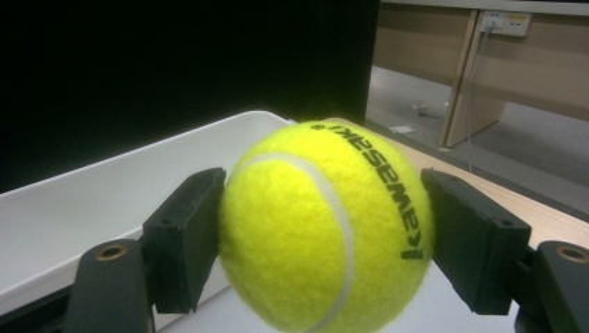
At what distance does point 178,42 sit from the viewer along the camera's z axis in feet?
3.408

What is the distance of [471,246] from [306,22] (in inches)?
53.61

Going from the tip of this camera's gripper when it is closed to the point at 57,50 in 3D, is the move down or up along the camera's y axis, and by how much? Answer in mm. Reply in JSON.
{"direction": "up", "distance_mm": 349}

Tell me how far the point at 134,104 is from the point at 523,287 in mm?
1187

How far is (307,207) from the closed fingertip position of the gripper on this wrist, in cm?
4.9

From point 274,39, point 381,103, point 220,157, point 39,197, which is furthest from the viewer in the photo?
point 381,103

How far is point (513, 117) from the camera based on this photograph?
1.987 metres

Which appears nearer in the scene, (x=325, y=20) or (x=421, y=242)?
(x=421, y=242)

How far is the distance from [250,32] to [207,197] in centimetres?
122.1

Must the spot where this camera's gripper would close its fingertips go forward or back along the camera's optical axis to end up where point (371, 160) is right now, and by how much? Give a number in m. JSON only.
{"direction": "back", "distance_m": 0.043}

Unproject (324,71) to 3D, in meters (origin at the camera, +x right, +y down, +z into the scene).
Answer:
(0.145, -0.446, 1.396)

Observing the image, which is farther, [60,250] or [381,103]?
[381,103]

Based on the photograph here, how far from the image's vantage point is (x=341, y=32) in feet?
4.137

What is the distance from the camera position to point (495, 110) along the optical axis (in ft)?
6.087

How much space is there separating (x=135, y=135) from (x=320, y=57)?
846 mm

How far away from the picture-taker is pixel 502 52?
132.8 cm

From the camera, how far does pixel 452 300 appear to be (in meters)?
0.222

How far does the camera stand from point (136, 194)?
9.75 inches

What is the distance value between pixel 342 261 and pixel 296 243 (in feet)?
0.034

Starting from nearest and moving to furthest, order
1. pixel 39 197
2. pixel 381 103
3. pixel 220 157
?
pixel 39 197, pixel 220 157, pixel 381 103

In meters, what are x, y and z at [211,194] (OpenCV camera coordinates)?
(-0.020, 0.007, 0.075)

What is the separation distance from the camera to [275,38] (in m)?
1.231

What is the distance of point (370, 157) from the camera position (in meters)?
0.070

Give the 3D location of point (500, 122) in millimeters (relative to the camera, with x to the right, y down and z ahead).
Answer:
(1346, -290, 1939)

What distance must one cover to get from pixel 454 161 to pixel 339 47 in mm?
883

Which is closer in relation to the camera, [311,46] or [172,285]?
[172,285]

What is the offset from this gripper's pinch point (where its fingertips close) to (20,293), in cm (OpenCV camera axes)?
(-13.4, 5.0, 2.5)
